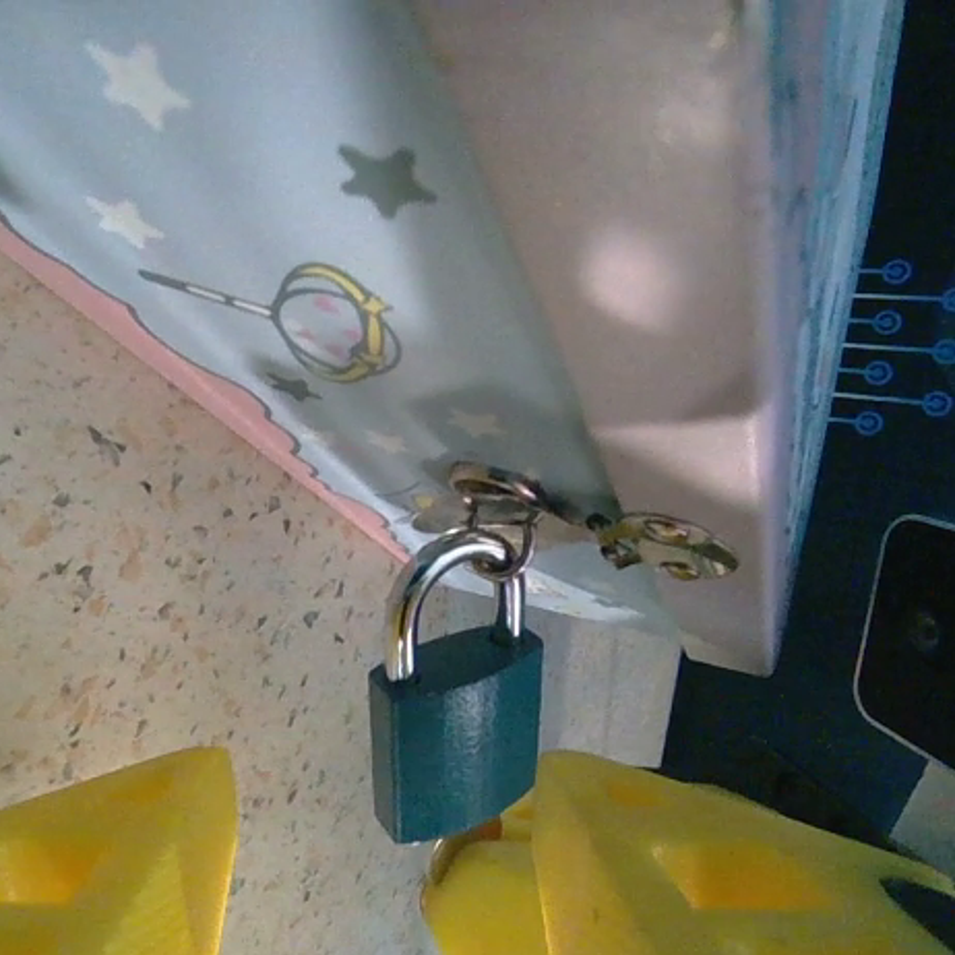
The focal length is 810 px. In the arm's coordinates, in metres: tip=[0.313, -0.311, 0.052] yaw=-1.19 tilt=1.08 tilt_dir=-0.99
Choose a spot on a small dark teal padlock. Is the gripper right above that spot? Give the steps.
Small dark teal padlock: pixel (455, 724)
Where the gripper would land: (131, 699)
Error right in the picture ≈ 0.015 m
Error up in the picture ≈ 0.002 m
Picture right, in the arm's axes = (cos(yaw), sin(yaw)) = (cos(-1.19), sin(-1.19)) = (0.372, -0.928)
Picture up, in the arm's axes = (-sin(yaw), cos(yaw)) = (0.928, 0.372)
Move = error right * picture right + error up * picture up = 0.015 * (0.372, -0.928) + 0.002 * (0.928, 0.372) = (0.007, -0.013) m
Target = tip + move = (0.313, -0.311) + (0.007, -0.013) = (0.320, -0.324) m
Distance to move = sqrt(0.007^2 + (-0.013)^2) = 0.015 m
Lined up (within 0.02 m)? 0.015 < 0.02, so yes
